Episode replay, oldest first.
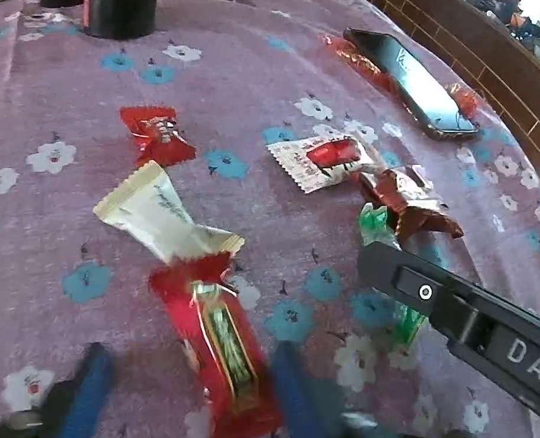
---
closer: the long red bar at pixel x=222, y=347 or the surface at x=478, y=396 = long red bar at pixel x=222, y=347
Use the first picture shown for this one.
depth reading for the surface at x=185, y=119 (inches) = 7.8
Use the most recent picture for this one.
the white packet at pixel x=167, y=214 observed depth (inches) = 5.4
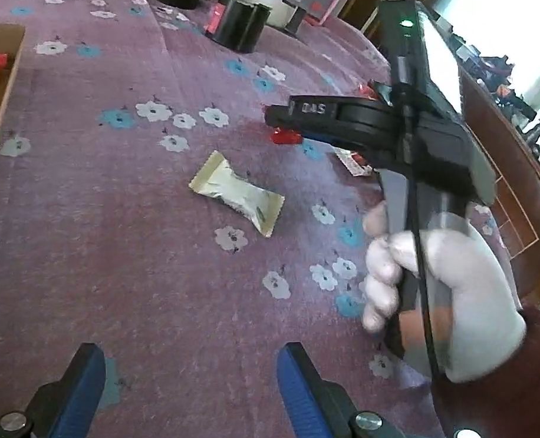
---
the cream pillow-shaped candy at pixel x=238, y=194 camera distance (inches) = 9.3
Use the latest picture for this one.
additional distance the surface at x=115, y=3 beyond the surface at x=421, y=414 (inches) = 4.7
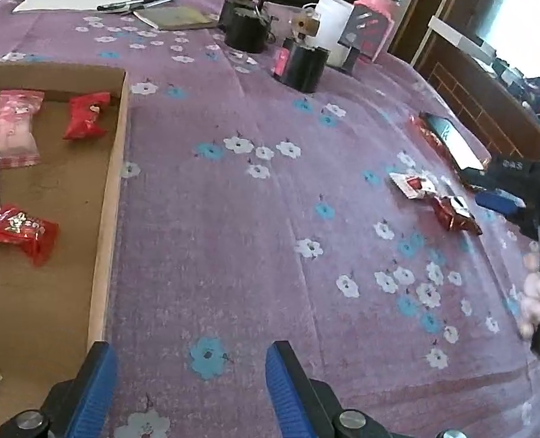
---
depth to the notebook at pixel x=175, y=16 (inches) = 18.9
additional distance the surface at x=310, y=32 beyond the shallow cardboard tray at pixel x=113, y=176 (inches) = 7.9
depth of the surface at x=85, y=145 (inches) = 9.4
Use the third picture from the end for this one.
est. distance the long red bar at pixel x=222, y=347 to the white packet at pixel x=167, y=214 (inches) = 2.3
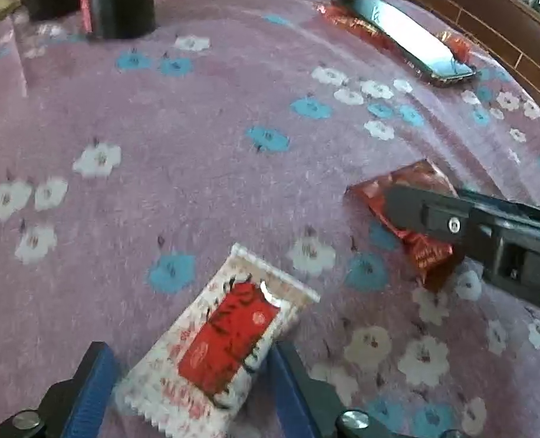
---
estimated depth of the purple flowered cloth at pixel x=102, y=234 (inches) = 5.5
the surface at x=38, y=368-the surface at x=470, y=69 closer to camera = surface at x=38, y=368
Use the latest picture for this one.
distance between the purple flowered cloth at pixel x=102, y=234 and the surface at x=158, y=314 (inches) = 1.7
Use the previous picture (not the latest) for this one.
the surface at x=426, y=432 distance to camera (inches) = 7.5
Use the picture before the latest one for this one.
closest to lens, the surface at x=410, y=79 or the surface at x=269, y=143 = surface at x=269, y=143
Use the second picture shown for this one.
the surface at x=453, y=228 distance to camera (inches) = 7.3
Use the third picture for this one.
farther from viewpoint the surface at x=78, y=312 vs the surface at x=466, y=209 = surface at x=466, y=209
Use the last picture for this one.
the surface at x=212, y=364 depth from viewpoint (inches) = 4.5
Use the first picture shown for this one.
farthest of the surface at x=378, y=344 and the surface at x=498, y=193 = surface at x=498, y=193
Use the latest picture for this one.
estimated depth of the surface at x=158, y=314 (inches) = 4.9
